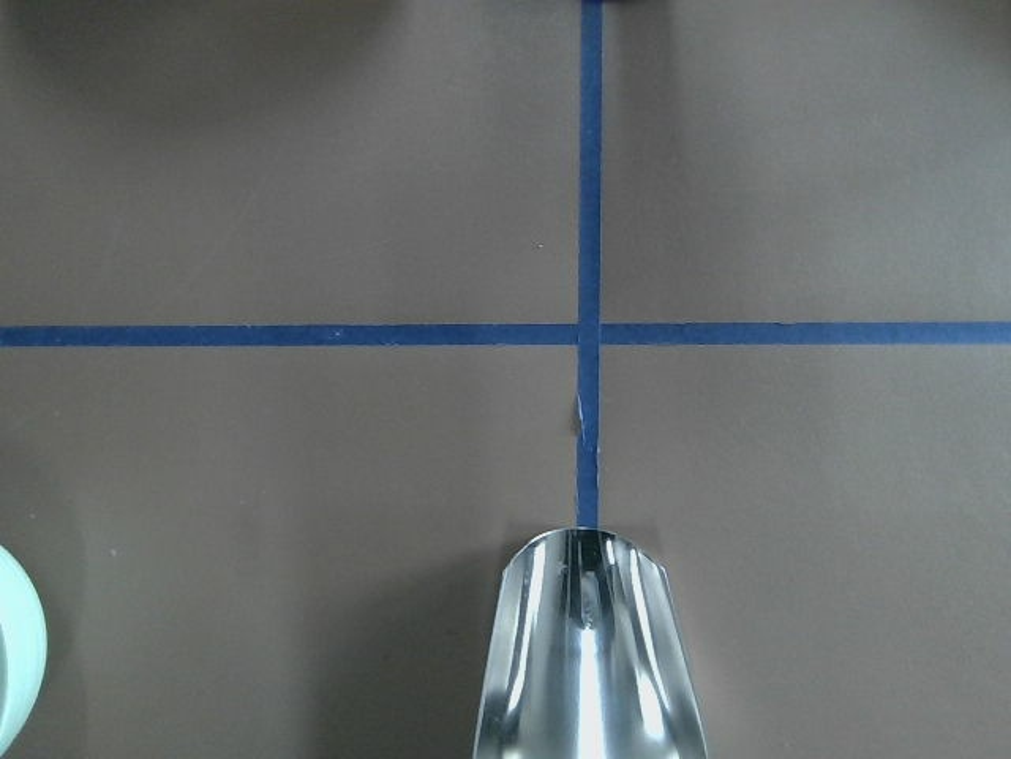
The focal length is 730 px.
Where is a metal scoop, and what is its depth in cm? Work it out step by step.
Position in the image: (588, 680)
Opposite edges: (492, 643), (680, 643)
Size in the image = 680 - 492 = 188 px
Actual size ≈ 8.3 cm
Depth = focal length * actual size / size in the image = 730 * 8.3 / 188 = 32.2 cm
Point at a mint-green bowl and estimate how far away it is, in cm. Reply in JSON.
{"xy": [22, 623], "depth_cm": 32.9}
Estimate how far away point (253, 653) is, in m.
0.35
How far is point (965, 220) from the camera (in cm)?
33.4
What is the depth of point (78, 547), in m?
0.35
